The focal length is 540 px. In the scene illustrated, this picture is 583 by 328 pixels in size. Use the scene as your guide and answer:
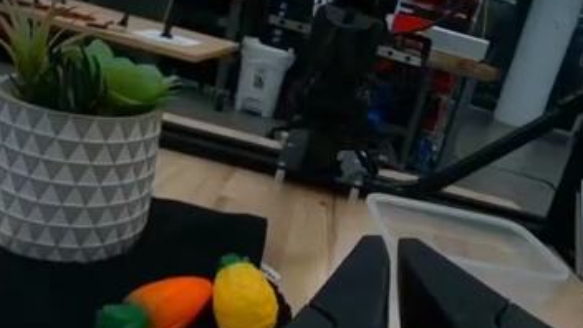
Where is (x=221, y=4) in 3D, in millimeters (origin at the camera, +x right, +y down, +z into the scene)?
(-623, -1446, 4973)

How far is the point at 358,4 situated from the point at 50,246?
0.404 meters

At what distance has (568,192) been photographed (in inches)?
29.73

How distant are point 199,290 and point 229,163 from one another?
403mm

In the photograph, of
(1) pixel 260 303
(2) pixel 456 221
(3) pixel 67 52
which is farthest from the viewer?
(2) pixel 456 221

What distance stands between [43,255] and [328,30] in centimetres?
34.5

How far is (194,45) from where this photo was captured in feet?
8.317

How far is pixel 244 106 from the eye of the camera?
516.2 centimetres

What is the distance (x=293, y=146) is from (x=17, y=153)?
425 mm

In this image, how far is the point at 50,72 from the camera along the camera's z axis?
435 mm

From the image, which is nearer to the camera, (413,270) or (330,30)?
(413,270)

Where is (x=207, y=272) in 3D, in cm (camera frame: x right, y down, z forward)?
(-7.1, 9.4, 46.9)

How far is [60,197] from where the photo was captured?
439 millimetres

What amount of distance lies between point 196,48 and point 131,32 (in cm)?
31.7

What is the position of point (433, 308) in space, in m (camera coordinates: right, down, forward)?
(0.021, 0.021, 0.075)

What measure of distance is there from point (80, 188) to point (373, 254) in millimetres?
391

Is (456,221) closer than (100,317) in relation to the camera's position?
No

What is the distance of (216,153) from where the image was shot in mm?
801

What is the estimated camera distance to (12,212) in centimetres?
44.9

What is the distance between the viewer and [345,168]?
2.610 ft

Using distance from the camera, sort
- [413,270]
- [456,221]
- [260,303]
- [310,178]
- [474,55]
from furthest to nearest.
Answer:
[474,55] → [310,178] → [456,221] → [260,303] → [413,270]

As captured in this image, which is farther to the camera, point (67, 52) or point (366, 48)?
point (366, 48)

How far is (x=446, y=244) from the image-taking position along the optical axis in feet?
2.231
